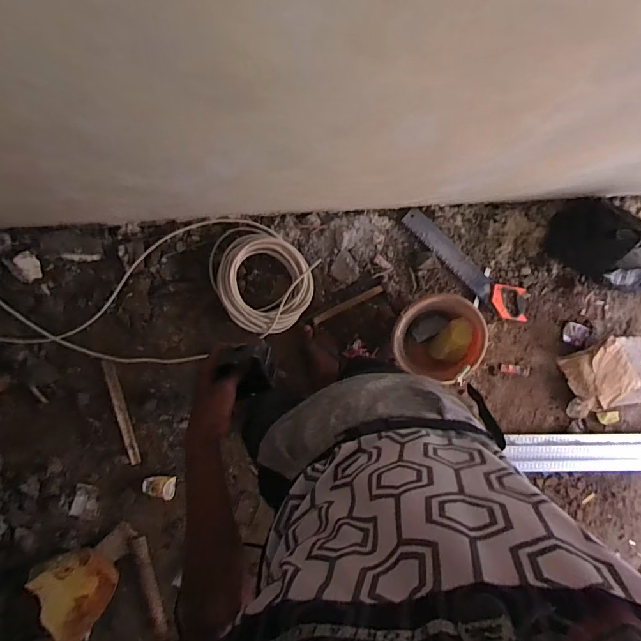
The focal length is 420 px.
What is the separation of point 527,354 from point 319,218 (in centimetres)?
92.0

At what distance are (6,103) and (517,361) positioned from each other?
158.5cm

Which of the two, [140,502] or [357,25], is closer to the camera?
[357,25]

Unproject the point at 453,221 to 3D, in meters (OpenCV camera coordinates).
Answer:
(0.456, -0.336, 1.442)

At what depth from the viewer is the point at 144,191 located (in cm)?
94.6

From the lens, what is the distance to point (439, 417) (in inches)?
21.28

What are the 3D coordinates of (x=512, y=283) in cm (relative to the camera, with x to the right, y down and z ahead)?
(68.4, -13.0, 148.7)

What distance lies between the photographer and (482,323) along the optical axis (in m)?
1.266

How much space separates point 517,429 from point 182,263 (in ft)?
4.410

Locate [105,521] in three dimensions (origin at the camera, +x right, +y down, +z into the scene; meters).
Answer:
(-0.674, 0.632, 1.332)

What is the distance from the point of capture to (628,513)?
1629 millimetres

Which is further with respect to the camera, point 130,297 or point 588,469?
point 588,469

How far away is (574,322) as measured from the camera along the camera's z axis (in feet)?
5.117

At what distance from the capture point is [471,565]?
0.254 meters

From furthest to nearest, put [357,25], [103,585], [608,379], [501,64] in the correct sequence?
[608,379], [103,585], [501,64], [357,25]

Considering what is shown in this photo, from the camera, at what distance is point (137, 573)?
1.373 m

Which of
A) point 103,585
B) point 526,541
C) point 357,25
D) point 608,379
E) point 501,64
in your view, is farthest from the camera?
point 608,379

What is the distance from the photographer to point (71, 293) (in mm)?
1309

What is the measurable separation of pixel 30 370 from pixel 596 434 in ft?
6.418

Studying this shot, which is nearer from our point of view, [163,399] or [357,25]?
[357,25]

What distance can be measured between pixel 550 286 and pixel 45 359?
1.695m

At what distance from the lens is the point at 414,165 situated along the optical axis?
0.922 m

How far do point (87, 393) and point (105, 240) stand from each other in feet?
1.536
